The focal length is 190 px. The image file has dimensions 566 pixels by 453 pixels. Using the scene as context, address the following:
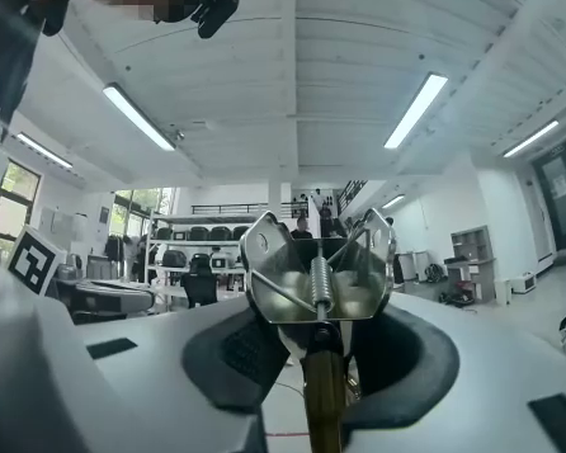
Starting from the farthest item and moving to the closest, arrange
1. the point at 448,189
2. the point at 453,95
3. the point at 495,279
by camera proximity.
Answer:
the point at 448,189
the point at 495,279
the point at 453,95

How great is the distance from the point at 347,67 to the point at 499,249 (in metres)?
3.64

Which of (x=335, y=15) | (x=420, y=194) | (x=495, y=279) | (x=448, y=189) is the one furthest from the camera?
(x=420, y=194)

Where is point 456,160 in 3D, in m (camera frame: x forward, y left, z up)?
(2.605, -3.361, 1.195)

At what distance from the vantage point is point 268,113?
6.849 feet

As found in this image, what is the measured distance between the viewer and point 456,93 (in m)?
1.29

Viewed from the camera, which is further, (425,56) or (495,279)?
(495,279)

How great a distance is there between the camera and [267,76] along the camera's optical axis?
1553mm

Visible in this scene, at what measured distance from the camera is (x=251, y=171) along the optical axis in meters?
3.58

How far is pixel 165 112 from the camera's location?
2.03 metres

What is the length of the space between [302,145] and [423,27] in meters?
2.21

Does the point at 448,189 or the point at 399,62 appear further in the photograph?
the point at 448,189

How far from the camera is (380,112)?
6.230ft

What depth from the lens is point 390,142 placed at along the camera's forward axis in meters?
1.92

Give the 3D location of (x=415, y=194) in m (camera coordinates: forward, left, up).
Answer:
(4.093, -3.391, 0.729)

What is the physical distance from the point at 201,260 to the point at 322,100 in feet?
9.38

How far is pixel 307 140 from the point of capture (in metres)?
2.63

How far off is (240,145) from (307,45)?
183.9 cm

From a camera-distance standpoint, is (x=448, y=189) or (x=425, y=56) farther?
(x=448, y=189)

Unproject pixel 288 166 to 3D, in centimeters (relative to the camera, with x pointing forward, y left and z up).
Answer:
(349.0, -8.5, 111.7)

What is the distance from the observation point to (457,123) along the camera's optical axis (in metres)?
1.80

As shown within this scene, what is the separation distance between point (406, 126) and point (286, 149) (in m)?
1.84

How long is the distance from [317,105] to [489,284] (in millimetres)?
3818
